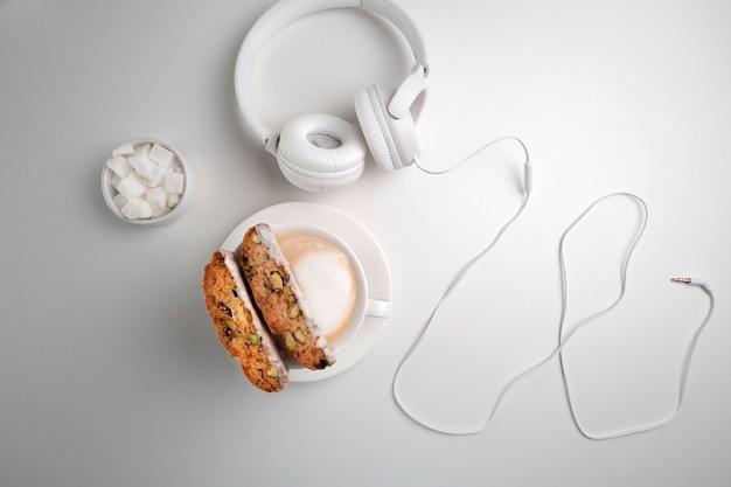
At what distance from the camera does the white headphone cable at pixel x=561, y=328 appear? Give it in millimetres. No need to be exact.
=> 528
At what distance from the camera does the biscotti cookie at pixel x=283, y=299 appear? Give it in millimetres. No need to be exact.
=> 427
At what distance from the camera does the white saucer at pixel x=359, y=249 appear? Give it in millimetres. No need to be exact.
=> 496
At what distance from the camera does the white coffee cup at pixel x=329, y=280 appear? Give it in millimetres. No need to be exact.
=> 451
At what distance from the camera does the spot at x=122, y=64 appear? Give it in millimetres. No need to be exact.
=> 528
